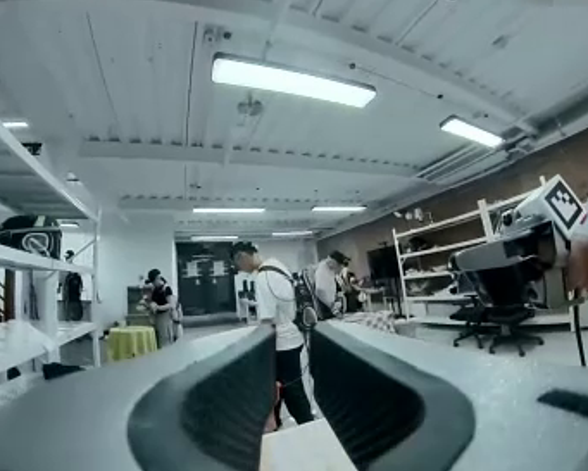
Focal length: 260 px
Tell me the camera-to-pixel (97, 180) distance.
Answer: 3.11 m
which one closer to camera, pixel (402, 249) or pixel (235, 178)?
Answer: Pixel (235, 178)
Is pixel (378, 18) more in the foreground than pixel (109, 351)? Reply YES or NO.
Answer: YES
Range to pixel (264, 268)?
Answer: 1.88 m
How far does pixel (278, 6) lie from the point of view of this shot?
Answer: 1.19 m
